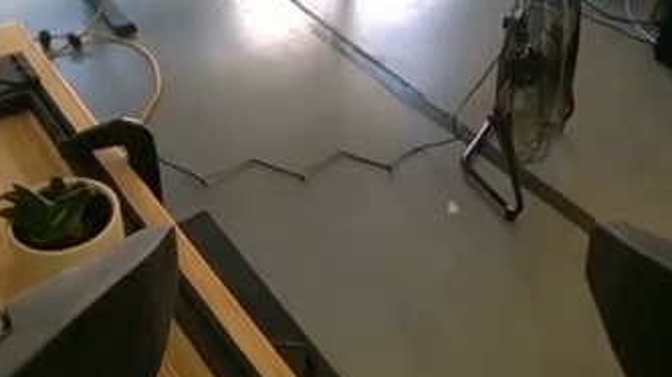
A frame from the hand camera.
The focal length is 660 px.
As for the surface at (463,277) and the surface at (360,95), the farther away is the surface at (360,95).
The distance separating the surface at (358,244) and the surface at (564,357) is roughly 2ft.
The surface at (358,244) sits 6ft from the camera.
